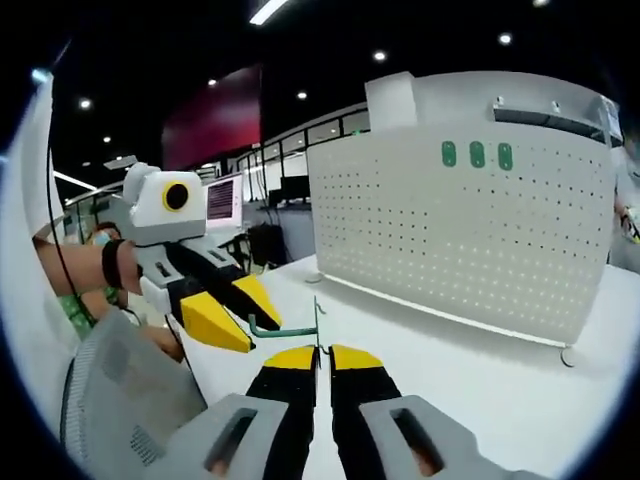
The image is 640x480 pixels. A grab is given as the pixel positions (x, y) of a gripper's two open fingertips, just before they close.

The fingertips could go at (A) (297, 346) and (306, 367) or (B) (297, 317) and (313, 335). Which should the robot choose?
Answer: A

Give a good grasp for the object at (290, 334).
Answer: [[291, 348], [307, 366]]

